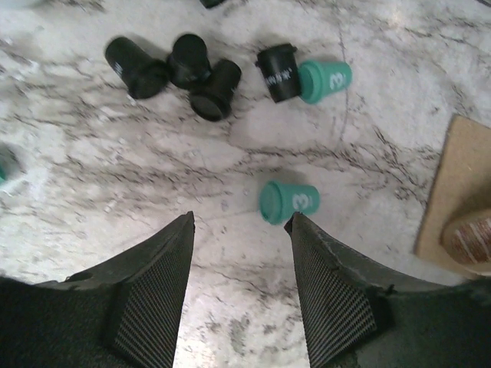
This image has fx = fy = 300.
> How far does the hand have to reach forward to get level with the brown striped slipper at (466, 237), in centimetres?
About 5.7 cm.
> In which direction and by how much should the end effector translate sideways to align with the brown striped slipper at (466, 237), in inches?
Right by 8.1 in.
